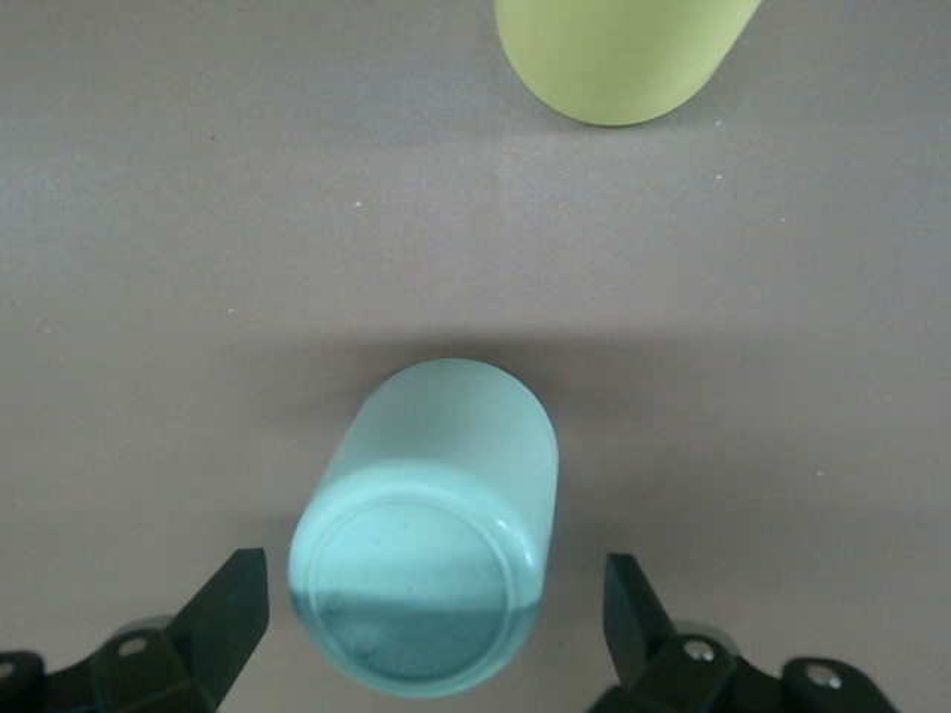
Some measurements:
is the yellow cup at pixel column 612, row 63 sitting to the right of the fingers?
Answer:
yes
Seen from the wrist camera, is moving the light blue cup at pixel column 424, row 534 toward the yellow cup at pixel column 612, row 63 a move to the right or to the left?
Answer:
right
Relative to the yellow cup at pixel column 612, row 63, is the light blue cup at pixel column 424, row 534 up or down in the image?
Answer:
down
